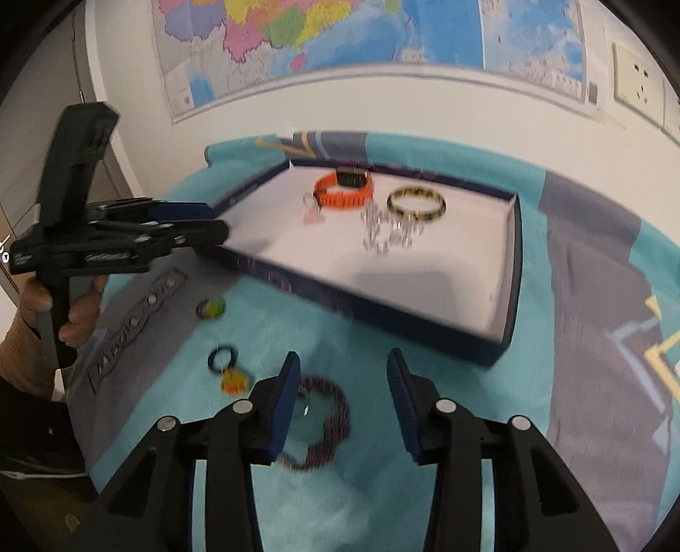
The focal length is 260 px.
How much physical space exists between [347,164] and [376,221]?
4.16 inches

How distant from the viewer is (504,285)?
0.168 m

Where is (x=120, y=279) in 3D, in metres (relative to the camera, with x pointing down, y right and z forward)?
(-0.019, -0.296, 0.256)

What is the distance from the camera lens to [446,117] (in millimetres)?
264

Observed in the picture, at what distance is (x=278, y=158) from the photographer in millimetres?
436

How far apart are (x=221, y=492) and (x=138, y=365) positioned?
0.193 m

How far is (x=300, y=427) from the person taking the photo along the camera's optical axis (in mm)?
130

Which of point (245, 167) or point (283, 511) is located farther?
point (245, 167)

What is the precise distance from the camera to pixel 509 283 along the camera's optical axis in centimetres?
16.0

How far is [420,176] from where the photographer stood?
0.842 ft

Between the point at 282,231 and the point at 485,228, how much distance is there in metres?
0.204

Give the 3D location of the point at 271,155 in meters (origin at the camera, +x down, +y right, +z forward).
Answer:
(-0.265, -0.134, 0.436)

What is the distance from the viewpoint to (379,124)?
12.68 inches

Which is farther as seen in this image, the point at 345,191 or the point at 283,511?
the point at 345,191

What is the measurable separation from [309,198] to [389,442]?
0.870 ft

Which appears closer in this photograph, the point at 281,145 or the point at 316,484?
the point at 316,484

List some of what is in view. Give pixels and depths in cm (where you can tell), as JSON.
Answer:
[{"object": "tray", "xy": [508, 271]}, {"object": "orange watch", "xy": [345, 190]}, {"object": "teal cloth", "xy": [382, 456], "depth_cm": 11.4}, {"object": "small pink charm", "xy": [313, 210], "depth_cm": 27.3}, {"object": "bangle", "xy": [417, 205]}, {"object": "clear bead bracelet", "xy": [389, 231]}]

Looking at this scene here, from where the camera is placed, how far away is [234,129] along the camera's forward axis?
46.0 centimetres
